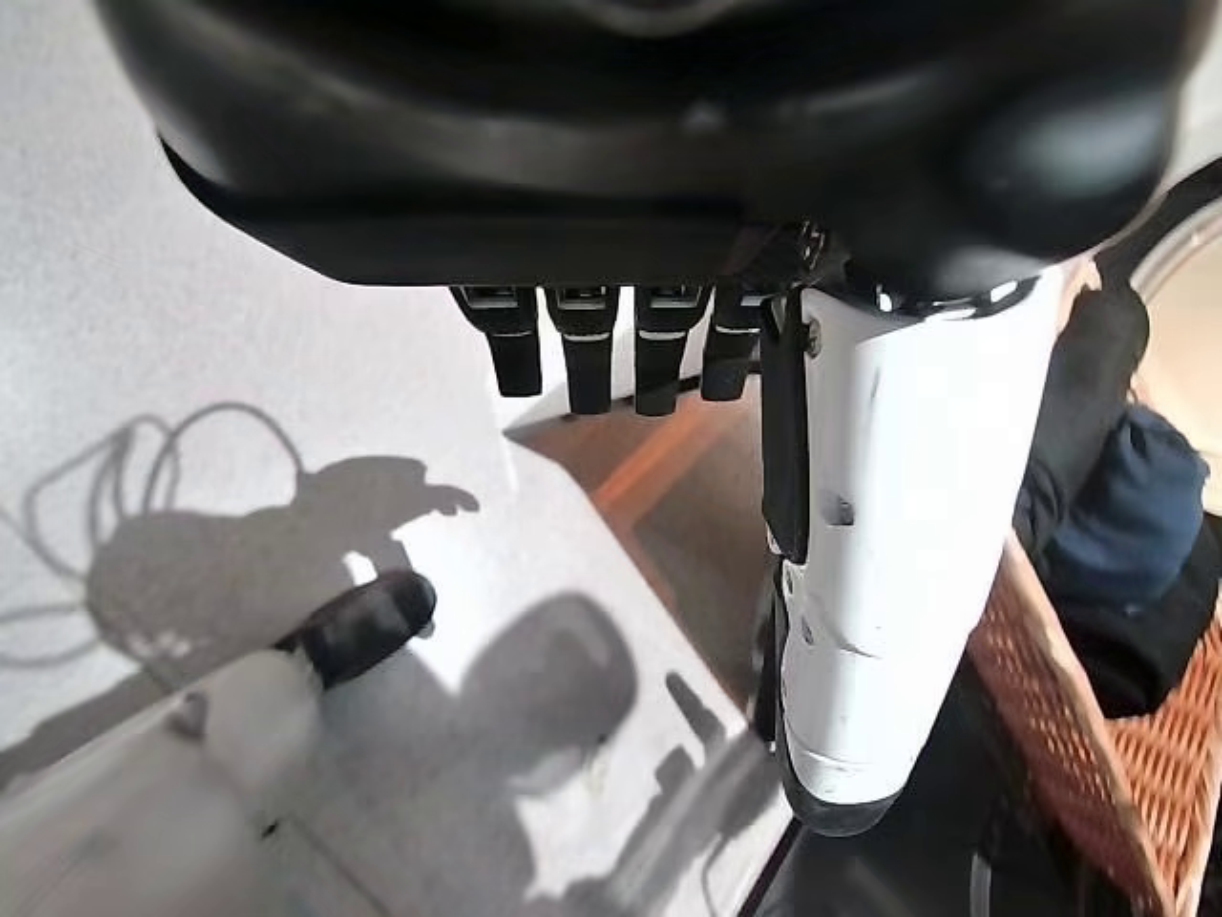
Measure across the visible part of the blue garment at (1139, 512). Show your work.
Physical size ≈ 11.0 cm
Edges: (1090, 601), (1182, 436)
Size in the image = √((1182 - 1090)² + (601 - 436)²) = 189 px
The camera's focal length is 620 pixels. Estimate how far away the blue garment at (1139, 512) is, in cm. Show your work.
Distance = focal length · physical size / size in the image = 620 · 11.0 / 189 = 36.1 cm
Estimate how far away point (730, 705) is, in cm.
65.6
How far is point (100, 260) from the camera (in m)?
0.487
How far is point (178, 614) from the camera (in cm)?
46.7
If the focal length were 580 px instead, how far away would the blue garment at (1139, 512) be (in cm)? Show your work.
Distance = focal length · physical size / size in the image = 580 · 11.0 / 189 = 33.8 cm
